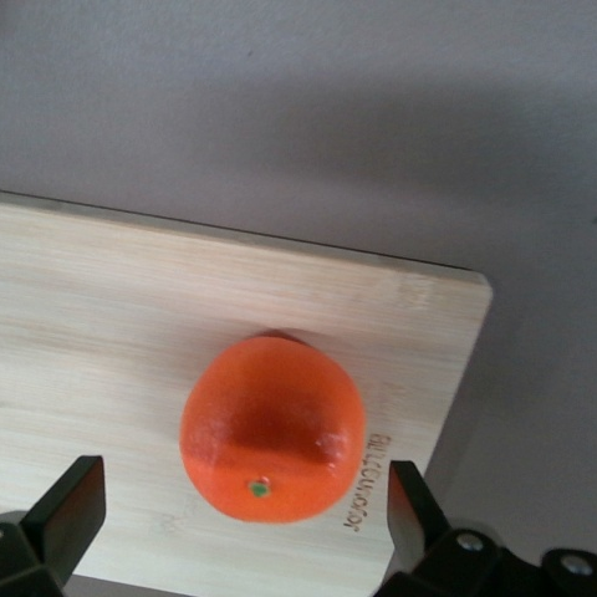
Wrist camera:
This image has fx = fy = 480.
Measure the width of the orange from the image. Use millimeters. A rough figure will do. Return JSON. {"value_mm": 71}
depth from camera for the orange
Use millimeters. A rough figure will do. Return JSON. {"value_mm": 174}
